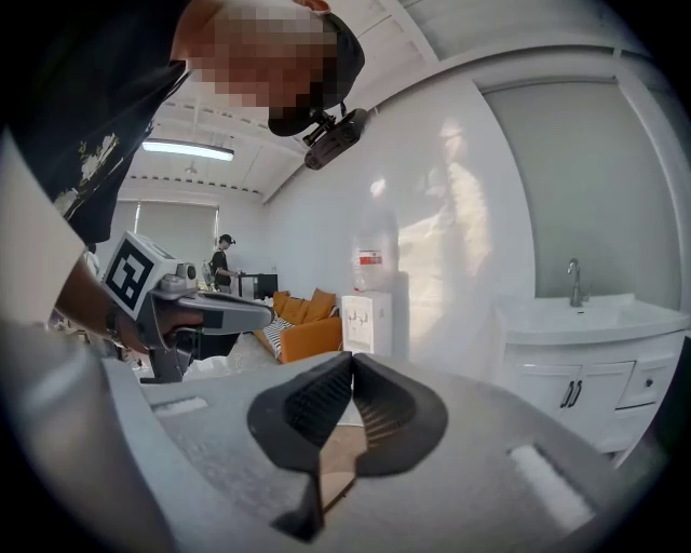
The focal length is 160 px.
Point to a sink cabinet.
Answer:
(594, 347)

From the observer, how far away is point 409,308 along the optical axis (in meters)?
1.263

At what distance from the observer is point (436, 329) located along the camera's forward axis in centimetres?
110.6

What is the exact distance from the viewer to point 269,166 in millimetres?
2470

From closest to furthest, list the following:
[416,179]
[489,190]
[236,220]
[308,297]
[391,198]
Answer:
1. [489,190]
2. [416,179]
3. [391,198]
4. [308,297]
5. [236,220]

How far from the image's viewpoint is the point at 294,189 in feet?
8.560

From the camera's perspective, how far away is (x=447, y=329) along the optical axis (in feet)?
3.438

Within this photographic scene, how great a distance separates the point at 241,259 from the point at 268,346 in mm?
2377

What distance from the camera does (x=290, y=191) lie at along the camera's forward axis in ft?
8.836

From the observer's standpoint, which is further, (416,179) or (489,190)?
(416,179)

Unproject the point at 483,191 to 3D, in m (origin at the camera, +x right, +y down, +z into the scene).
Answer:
(0.902, -0.537, 0.846)

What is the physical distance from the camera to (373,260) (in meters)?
1.234

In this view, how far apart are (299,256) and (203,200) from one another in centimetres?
268.9

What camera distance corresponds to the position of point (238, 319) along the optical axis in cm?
14.6

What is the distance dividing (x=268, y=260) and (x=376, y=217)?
2.917m

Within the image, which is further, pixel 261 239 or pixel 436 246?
pixel 261 239

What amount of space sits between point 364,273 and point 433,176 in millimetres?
945

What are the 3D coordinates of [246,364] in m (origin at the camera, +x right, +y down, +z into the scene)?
(-1.267, 1.153, 1.652)
